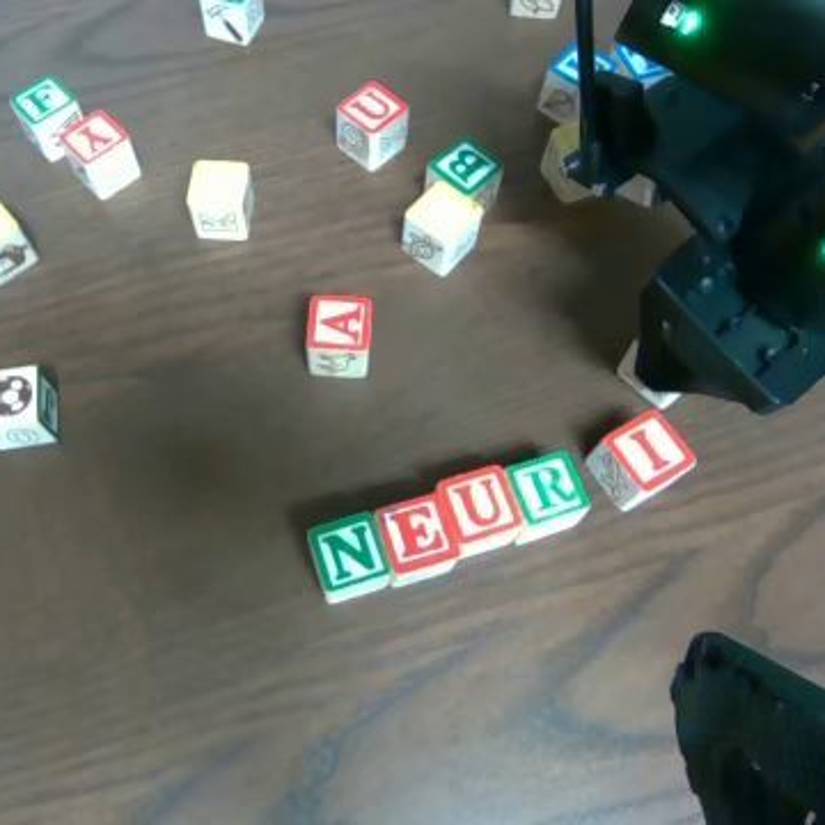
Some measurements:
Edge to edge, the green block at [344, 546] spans 3 cm.
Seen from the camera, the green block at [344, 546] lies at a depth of 32 cm.
